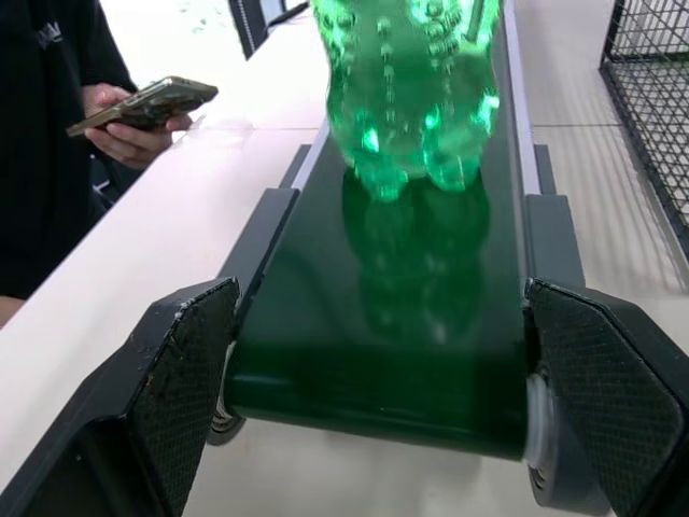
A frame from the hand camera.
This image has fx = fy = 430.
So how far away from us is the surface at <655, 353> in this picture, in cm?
About 6.1 cm.

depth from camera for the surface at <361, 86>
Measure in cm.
Looks like 13.4 cm.

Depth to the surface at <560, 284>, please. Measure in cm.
Around 9.0 cm.

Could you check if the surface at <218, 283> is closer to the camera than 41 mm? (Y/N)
N.

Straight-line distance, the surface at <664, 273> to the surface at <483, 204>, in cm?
They're about 11.8 cm apart.

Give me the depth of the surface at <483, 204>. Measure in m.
Somewhere near 0.145 m.

